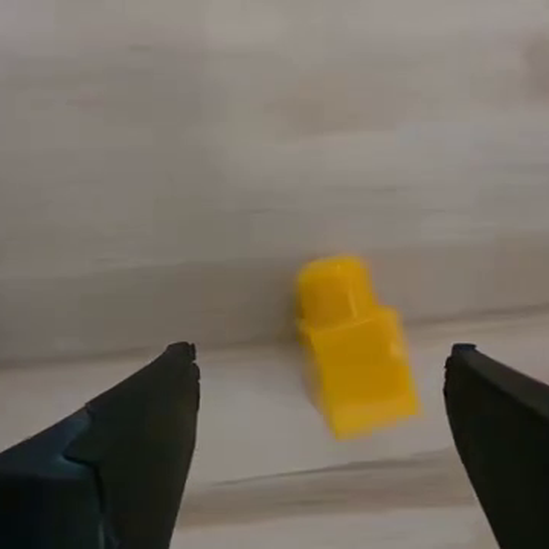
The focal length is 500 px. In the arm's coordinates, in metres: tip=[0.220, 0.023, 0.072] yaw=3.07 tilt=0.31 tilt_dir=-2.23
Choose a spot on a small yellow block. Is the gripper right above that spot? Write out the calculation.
Small yellow block: pixel (351, 328)
Where the gripper would land: (268, 309)
Error right in the image ≈ 0.023 m
Error up in the image ≈ -0.003 m
Image right, in the arm's axes = (cos(yaw), sin(yaw)) = (cos(3.07), sin(3.07)) = (-0.997, 0.072)
Image up, in the arm's axes = (-sin(yaw), cos(yaw)) = (-0.072, -0.997)
Move = error right · image right + error up · image up = 0.023 · (-0.997, 0.072) + (-0.003) · (-0.072, -0.997) = (-0.023, 0.005) m
Goal = tip + move = (0.220, 0.023) + (-0.023, 0.005) = (0.197, 0.028) m
Length of the move = √((-0.023)² + 0.005²) = 0.024 m
Lined up (within 0.02 m)? 0.024 ≥ 0.02, so no
